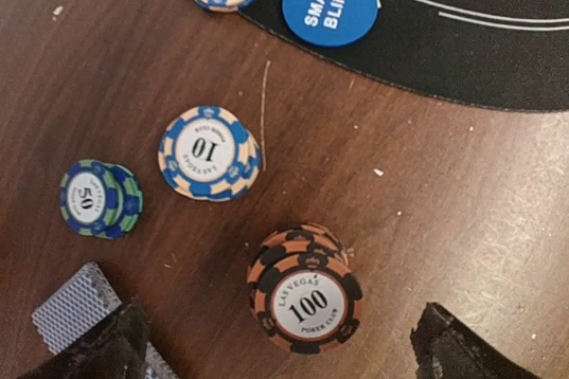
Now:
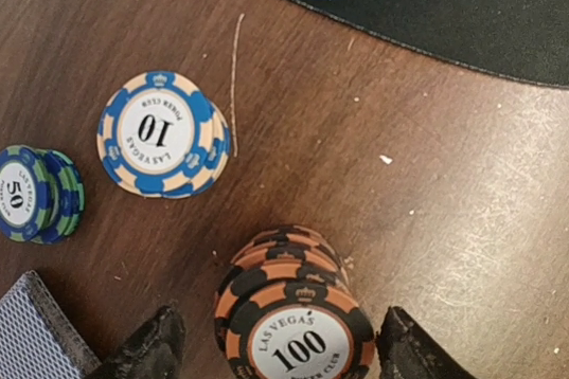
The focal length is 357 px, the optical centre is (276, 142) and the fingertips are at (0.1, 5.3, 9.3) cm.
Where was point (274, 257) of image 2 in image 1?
[292, 239]
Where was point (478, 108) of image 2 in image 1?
[453, 131]
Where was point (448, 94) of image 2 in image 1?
[428, 121]
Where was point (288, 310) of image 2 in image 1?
[300, 274]
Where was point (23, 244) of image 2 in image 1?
[89, 238]
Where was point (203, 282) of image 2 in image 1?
[237, 267]
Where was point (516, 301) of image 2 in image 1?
[492, 289]
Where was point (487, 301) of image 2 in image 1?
[466, 287]
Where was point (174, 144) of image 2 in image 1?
[219, 159]
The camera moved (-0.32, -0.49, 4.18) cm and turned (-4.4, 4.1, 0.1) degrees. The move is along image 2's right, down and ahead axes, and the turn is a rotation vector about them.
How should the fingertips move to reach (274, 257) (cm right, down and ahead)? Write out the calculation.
Same point in image 1: (292, 239)
Lens distortion: small
Without the rotation = (292, 239) rotated by (4.4, -4.1, -0.1) degrees = (267, 210)
Shift in y = 210 − 257 = -47 px
Pixels from centre = 210 − 142 = 68 px
Depth = (focal length × move down − pixels from centre × move ahead) ÷ shift = (357 × (-0.49) − 68 × 4.18) ÷ (-47) = (-174.93 − 284.24) ÷ (-47) = -459.17 ÷ (-47) = 9.8 cm
Right of the camera ≈ 0.0 cm
Down from the camera ≈ 3.3 cm
From the fingertips = (right, down, depth) − fingertips = (0.0, 3.3, 9.8) − (0.1, 5.3, 9.3) = (-0.1, -2.0, 0.5) cm
Between the fingers? maybe
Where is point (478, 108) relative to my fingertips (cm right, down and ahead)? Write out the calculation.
Same point in image 1: (453, 131)
Lens distortion: too large to triangulate
Estimated depth ≈ 12.1 cm
Right of the camera ≈ 7.7 cm
Down from the camera ≈ -1.3 cm
From the fingertips = (right, down, depth) − fingertips = (7.7, -1.3, 12.1) − (0.1, 5.3, 9.3) = (7.6, -6.6, 2.8) cm
Between the fingers? no
